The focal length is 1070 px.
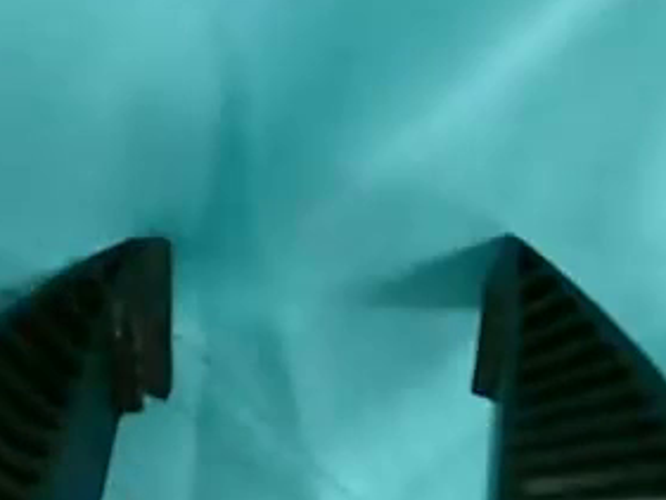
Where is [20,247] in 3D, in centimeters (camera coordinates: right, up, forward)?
(-3.7, 0.0, 12.4)

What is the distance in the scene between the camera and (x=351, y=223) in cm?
13.5

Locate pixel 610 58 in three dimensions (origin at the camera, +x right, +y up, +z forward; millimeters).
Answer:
(33, 23, 129)

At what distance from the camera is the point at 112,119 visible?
118 mm

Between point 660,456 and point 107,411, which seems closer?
point 660,456

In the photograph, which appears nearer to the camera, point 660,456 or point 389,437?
point 660,456

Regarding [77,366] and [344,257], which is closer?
[77,366]

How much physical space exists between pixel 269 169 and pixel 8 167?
3.1cm

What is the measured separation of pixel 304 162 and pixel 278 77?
12 millimetres

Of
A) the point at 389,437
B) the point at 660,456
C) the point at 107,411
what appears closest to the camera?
the point at 660,456

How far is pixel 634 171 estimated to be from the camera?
14.0 cm

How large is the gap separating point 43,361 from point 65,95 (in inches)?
1.12

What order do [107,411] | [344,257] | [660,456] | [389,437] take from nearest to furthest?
[660,456] → [107,411] → [344,257] → [389,437]

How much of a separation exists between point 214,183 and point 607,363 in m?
0.048

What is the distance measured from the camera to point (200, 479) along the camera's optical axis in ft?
0.509

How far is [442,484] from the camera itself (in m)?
0.164

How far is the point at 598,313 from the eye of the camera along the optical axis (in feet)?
0.375

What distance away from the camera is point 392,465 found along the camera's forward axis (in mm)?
161

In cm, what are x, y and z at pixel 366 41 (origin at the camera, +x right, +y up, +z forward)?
(0.4, 2.3, 12.0)

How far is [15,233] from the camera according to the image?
0.402ft

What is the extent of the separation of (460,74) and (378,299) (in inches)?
1.31

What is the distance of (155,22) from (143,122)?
0.041ft

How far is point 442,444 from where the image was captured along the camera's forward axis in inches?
6.29
